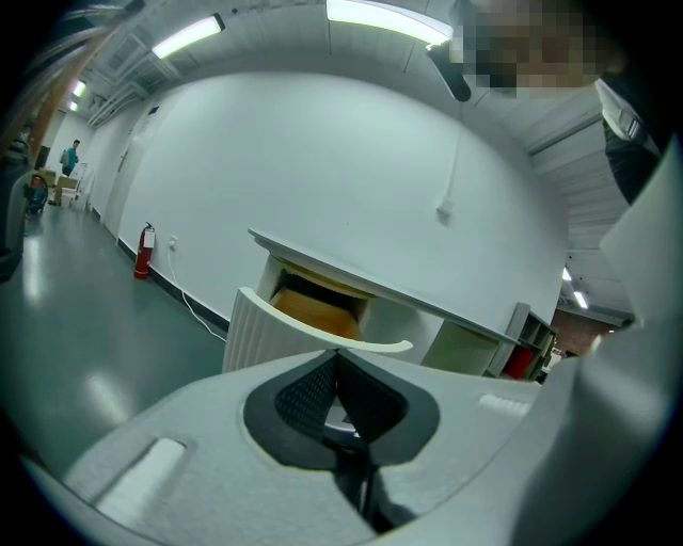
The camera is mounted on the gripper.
**how far is pixel (321,305) from pixel (250,213) in real life
Spell it out.**
eighty-seven centimetres

**Can you tell how far pixel (321,305) is from the camera? Spell it out.**
forty-five centimetres

**What's the straight distance from pixel (200,322) over to pixel (221,237)? Spell it out.**
sixty-five centimetres

**From this vantage point, how far off is pixel (221,237)? Spell it out.**
ninety-five centimetres

**Give me the range from the camera to pixel (250,213). Spell it out.**
ninety-four centimetres

